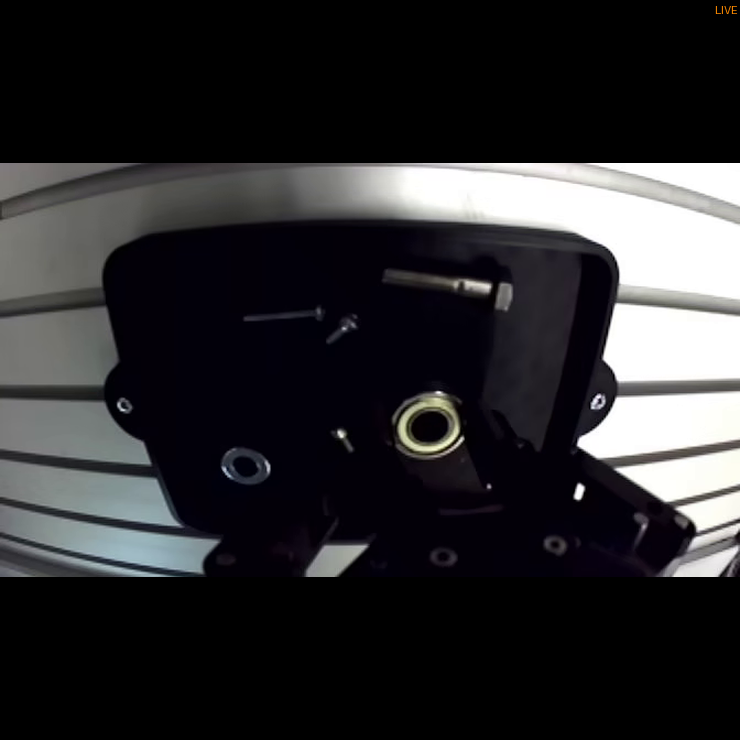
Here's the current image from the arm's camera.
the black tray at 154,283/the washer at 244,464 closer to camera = black tray
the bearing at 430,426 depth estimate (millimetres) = 181
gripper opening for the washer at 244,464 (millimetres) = 25
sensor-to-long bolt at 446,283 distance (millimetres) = 145
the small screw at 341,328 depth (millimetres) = 158
